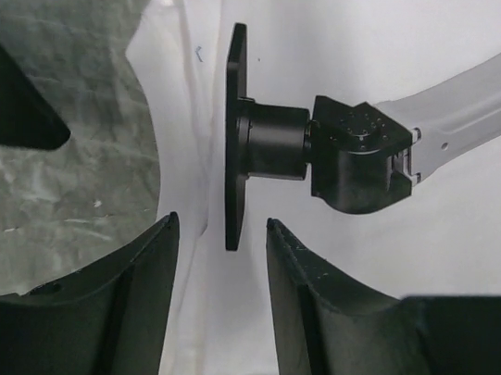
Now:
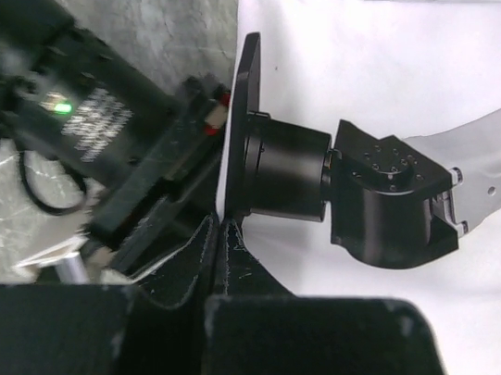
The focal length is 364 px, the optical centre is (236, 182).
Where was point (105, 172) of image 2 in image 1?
moved
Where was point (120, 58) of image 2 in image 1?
moved
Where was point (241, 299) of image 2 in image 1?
on the gripper
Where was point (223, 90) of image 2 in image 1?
moved
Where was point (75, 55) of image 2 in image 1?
moved
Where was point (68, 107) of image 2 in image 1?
out of view
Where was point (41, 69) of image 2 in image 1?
out of view
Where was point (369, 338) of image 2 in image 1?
on the gripper
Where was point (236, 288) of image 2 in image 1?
on the gripper
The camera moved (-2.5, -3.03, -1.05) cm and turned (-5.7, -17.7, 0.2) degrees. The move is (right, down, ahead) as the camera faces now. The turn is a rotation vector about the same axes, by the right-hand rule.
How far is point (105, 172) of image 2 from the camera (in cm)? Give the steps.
Match in image 1: it moved, so can't triangulate
Depth ≈ 16.2 cm
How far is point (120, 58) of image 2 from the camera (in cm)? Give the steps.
Match in image 1: it moved, so can't triangulate
Depth ≈ 16.5 cm
